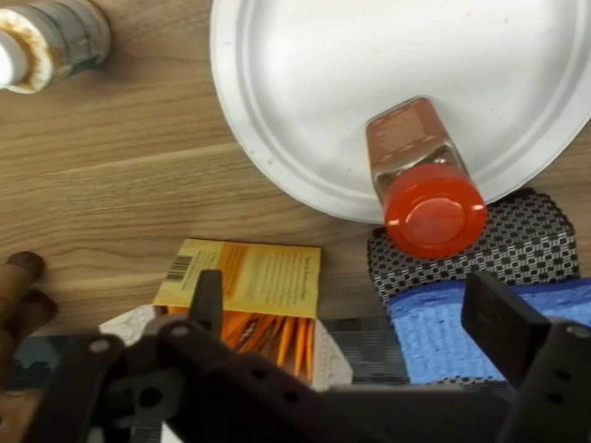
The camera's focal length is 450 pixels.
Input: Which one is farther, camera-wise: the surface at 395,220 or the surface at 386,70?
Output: the surface at 386,70
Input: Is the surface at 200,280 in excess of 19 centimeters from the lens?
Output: no
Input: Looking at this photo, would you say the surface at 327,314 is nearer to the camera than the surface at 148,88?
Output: no
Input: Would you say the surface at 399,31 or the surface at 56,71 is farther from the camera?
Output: the surface at 399,31
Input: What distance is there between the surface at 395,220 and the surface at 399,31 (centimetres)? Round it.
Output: 13 centimeters
